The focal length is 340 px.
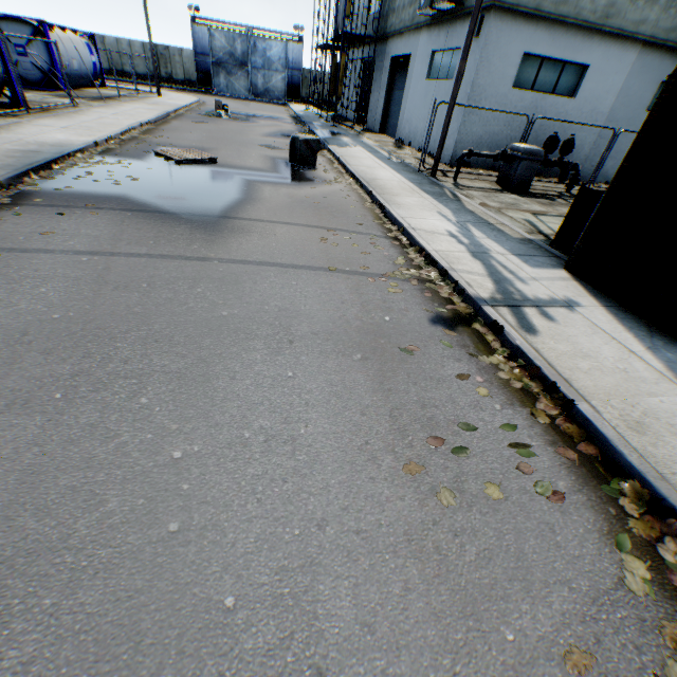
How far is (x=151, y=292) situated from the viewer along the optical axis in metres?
4.22

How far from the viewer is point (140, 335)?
3539 millimetres

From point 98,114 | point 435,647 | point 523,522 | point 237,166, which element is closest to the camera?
point 435,647

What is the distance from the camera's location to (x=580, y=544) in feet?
7.72

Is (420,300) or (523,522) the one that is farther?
(420,300)

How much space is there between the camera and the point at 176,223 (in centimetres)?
612

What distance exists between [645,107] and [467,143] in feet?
25.8

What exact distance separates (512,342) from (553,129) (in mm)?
14954

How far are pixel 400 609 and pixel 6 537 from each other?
2312mm

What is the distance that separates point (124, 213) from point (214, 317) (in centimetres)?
394

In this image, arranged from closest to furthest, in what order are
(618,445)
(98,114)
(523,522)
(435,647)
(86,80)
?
1. (435,647)
2. (523,522)
3. (618,445)
4. (98,114)
5. (86,80)

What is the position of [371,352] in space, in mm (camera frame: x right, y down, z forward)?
(374, 160, 3797)

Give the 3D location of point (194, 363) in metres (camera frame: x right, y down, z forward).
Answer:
(-1.41, 0.24, 3.31)

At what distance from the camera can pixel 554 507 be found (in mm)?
2557

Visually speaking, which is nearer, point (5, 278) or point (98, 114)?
point (5, 278)

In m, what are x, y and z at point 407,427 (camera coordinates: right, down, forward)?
(0.61, 0.79, 3.00)

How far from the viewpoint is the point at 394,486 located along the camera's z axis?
2.53 meters

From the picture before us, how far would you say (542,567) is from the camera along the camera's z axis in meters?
2.20

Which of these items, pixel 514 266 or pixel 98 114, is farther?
pixel 98 114

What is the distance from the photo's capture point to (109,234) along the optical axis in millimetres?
5418

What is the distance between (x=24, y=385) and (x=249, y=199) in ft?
20.4

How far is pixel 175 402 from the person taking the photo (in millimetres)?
2902

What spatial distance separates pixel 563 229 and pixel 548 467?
6.05m
